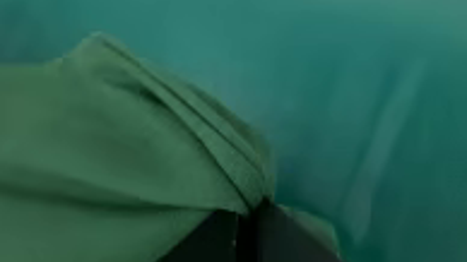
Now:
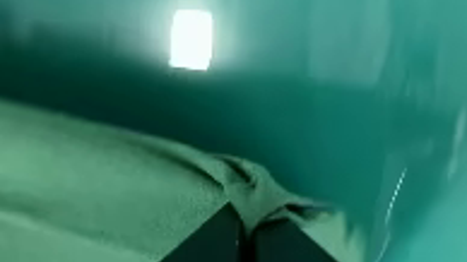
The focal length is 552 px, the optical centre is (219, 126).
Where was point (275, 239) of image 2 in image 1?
on the gripper
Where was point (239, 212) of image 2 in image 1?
on the gripper
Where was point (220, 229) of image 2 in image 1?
on the gripper
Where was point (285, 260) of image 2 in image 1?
on the gripper
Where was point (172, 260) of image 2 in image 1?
on the gripper
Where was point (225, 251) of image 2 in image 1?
on the gripper
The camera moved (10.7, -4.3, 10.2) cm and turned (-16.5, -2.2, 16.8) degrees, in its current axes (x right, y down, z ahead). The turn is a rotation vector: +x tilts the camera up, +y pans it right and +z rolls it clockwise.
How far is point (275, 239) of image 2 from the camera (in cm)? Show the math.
Match in image 1: it moves with the camera, so can't triangulate
Estimated depth ≈ 15.7 cm
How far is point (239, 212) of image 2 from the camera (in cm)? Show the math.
Match in image 1: it moves with the camera, so can't triangulate
Estimated depth ≈ 17.8 cm
